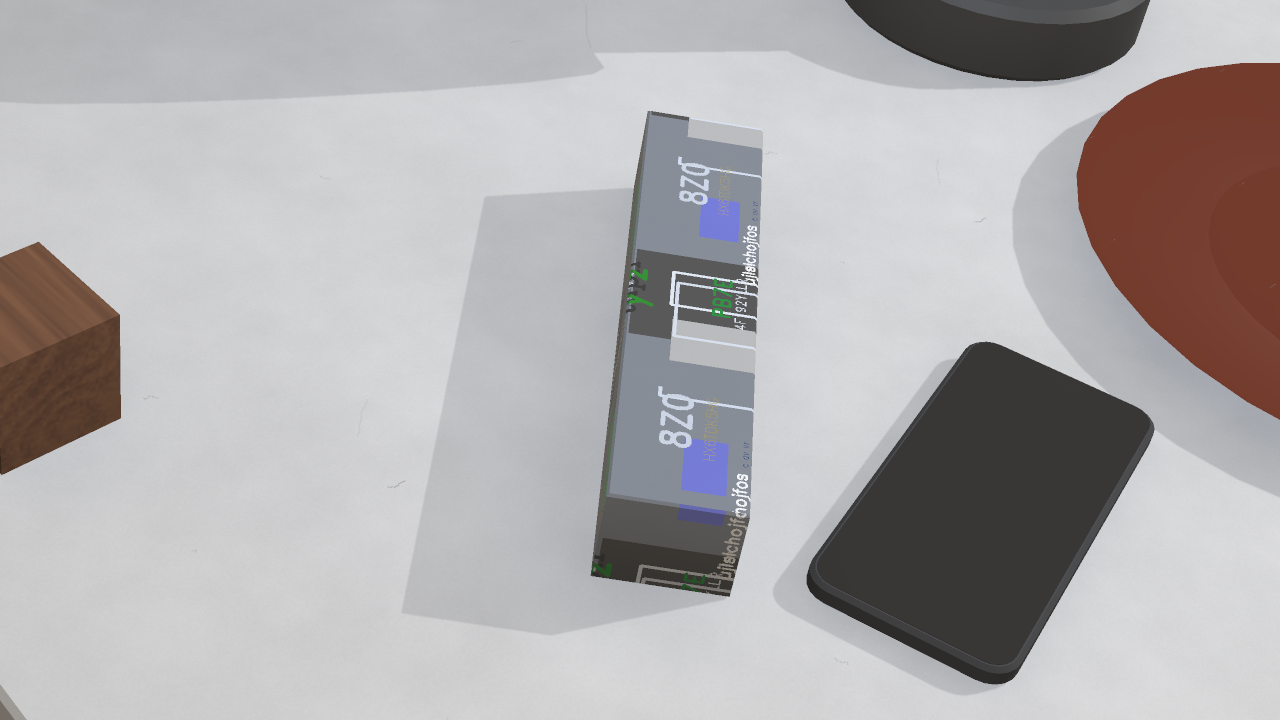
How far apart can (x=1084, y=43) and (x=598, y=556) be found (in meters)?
0.372

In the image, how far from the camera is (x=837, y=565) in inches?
26.17

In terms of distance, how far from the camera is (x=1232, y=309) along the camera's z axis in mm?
798

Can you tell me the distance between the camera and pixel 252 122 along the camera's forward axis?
0.806 meters

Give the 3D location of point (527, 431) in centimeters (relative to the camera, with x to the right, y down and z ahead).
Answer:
(-3.7, 2.3, 70.1)

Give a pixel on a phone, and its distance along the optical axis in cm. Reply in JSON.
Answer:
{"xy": [982, 512], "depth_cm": 69.3}

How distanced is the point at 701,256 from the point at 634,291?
32 millimetres

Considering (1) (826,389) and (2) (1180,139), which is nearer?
(1) (826,389)

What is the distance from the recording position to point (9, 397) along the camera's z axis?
635 millimetres

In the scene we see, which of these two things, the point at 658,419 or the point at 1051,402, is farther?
the point at 1051,402

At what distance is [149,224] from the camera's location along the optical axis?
75.2 centimetres

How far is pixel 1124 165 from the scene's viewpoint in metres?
0.848

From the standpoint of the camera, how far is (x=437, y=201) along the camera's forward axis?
2.581ft

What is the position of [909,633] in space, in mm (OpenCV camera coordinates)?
(81, 82, 650)

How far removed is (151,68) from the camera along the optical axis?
0.822 meters

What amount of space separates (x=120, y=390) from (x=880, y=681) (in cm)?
25.0

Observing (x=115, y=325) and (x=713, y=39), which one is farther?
(x=713, y=39)

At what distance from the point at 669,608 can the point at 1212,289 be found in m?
0.275
